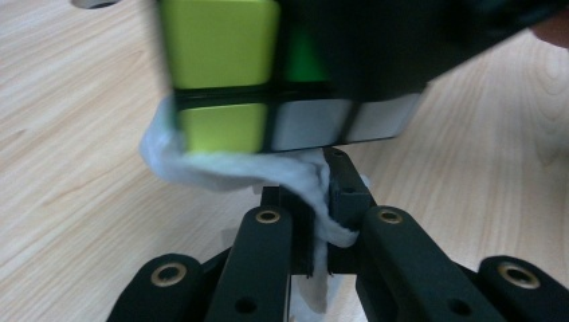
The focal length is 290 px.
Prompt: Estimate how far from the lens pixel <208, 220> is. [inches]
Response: 5.8

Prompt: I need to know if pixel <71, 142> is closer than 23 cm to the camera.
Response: Yes

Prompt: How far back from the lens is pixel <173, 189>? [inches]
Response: 6.2

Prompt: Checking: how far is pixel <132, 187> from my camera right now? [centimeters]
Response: 15.7

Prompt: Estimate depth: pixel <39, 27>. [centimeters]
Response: 24.6

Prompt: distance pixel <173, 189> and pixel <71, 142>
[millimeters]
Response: 75

